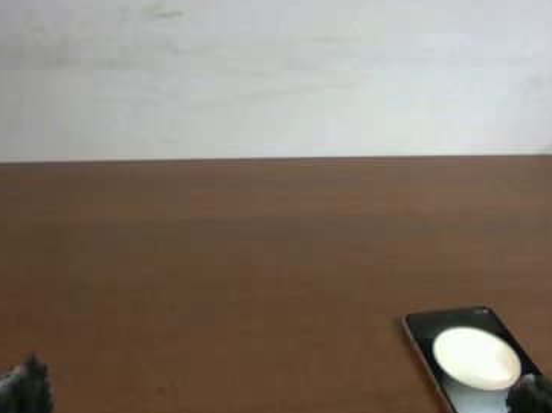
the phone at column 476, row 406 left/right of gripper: right
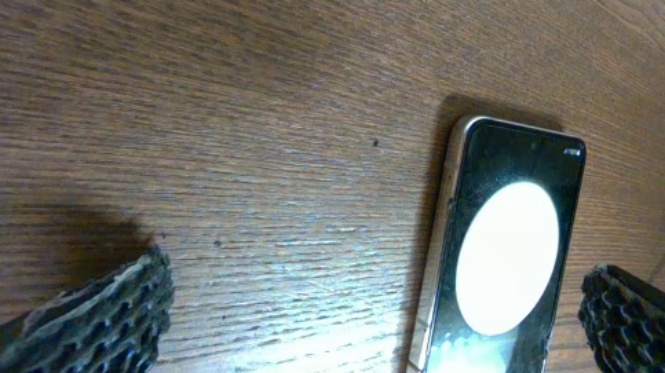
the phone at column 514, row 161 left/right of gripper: right
